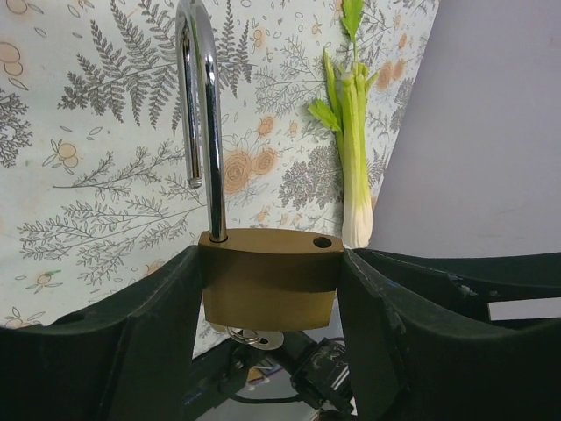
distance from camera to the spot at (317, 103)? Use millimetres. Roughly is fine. 379 millimeters from the camera.
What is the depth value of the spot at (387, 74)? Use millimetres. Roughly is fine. Somewhere near 481 millimeters.
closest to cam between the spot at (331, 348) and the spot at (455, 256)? The spot at (331, 348) is nearer.
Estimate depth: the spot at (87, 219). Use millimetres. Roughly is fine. Roughly 246 millimeters from the viewpoint.
